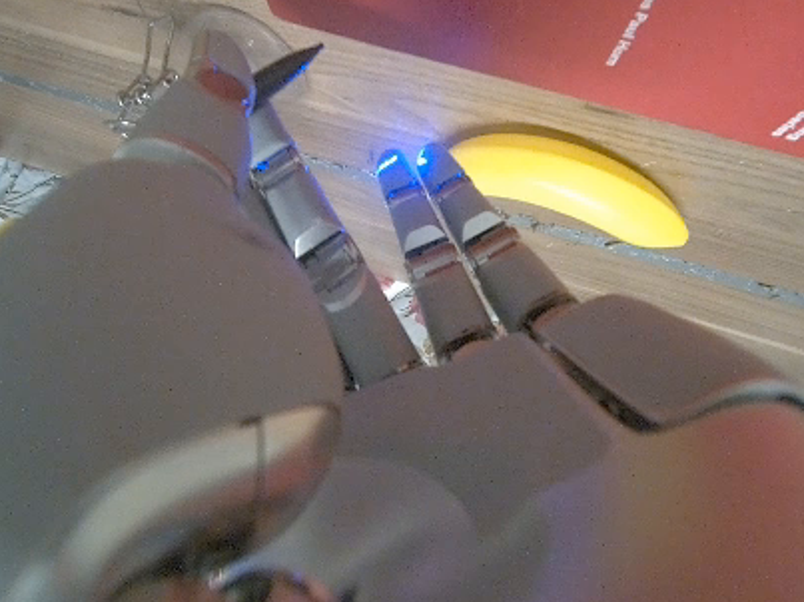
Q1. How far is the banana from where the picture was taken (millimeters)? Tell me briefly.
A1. The z-distance from the camera to the banana is 250 millimeters.

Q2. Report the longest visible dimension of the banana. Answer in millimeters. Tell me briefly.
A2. The longest visible dimension of the banana is 140 millimeters.

